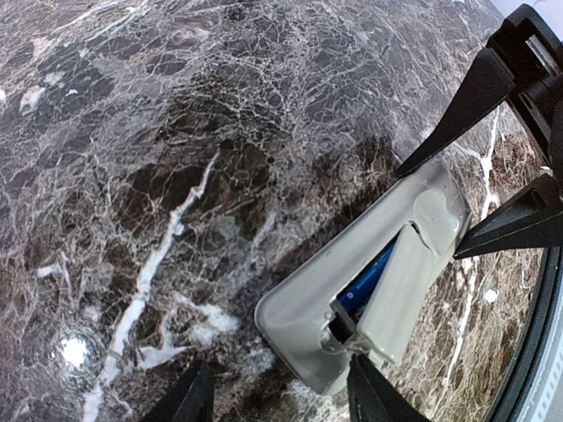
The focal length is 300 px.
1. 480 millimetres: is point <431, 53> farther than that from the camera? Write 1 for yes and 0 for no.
0
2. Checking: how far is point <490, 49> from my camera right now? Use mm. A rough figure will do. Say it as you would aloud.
Ninety-six millimetres.
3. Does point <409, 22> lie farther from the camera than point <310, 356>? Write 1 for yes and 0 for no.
1
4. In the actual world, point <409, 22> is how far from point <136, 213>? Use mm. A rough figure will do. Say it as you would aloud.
Two hundred fifty-four millimetres.
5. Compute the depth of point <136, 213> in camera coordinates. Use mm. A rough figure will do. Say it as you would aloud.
One hundred eleven millimetres.
